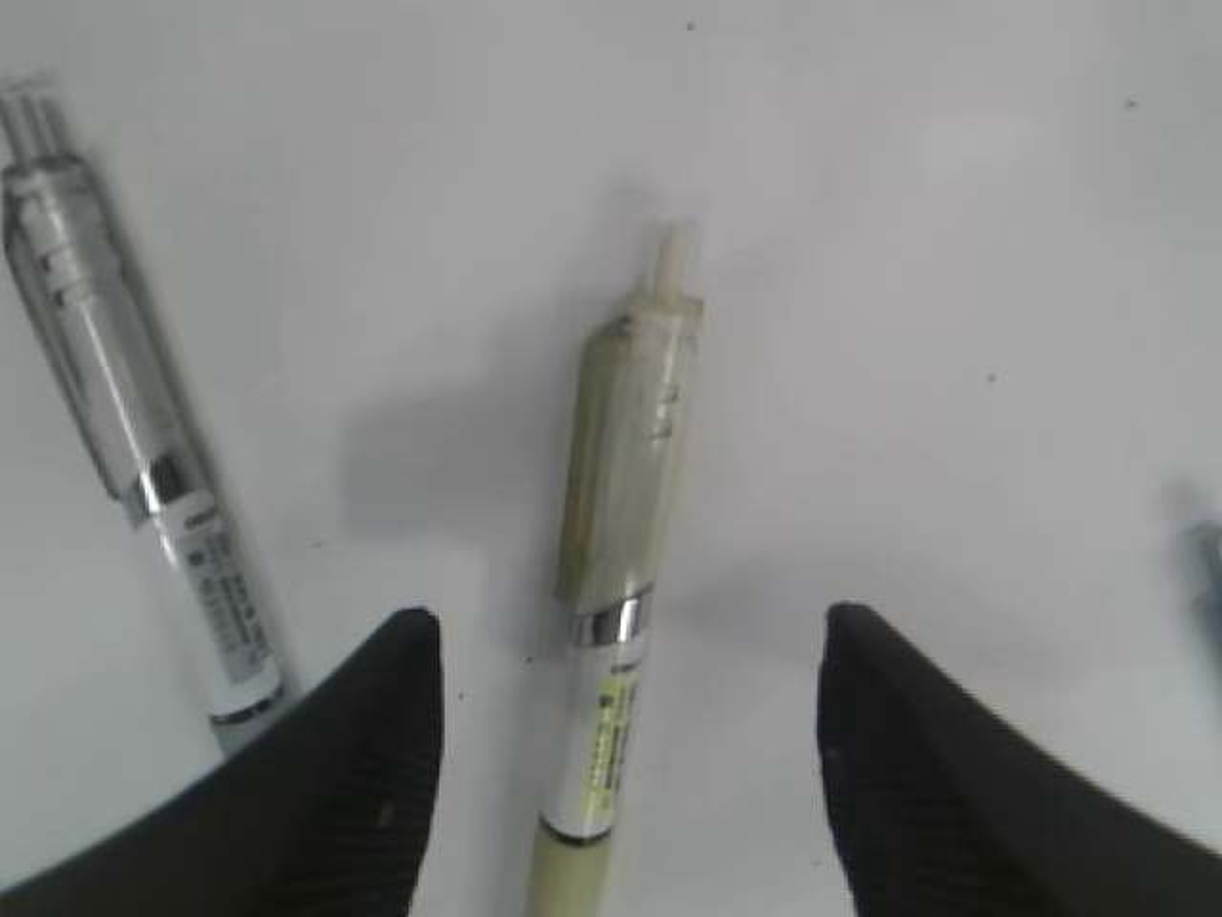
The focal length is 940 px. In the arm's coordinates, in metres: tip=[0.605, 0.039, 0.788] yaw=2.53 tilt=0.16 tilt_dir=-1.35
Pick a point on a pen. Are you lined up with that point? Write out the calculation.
Pen: at (65, 262)
Spot straight below the gripper: (643, 605)
Offset right in the image ≈ -0.082 m
Offset up in the image ≈ 0.050 m
Image right, in the arm's axes = (cos(yaw), sin(yaw)) = (cos(2.53), sin(2.53)) = (-0.819, 0.574)
Image up, in the arm's axes = (-sin(yaw), cos(yaw)) = (-0.574, -0.819)
Move = offset right × image right + offset up × image up = -0.082 × (-0.819, 0.574) + 0.050 × (-0.574, -0.819) = (0.038, -0.088) m
New position = tip + move = (0.605, 0.039) + (0.038, -0.088) = (0.643, -0.049) m
Distance to move = √(0.038² + (-0.088)²) = 0.096 m
Lined up (within 0.02 m)? 0.096 ≥ 0.02, so no
